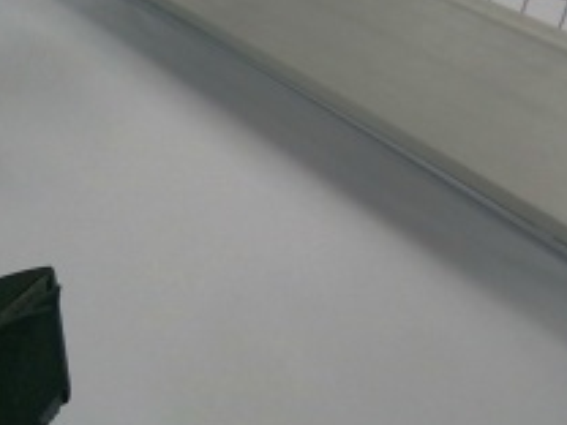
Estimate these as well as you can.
quick q: the surface at [107, 336] farther from cam than the surface at [36, 216]?
no

quick q: the surface at [382, 219] farther from cam than the surface at [279, 17]?
no

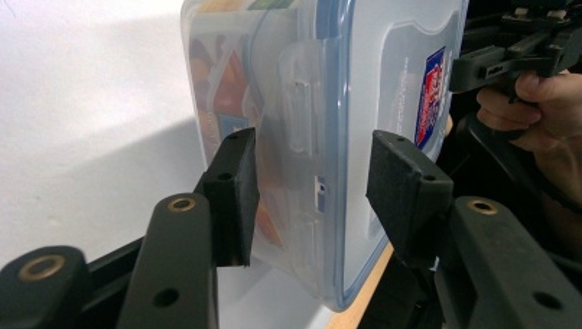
quick q: the surface at [552, 312] farther from cam than the surface at [319, 201]?
no

quick q: the surface at [423, 88] farther from cam than the surface at [426, 300]?
no

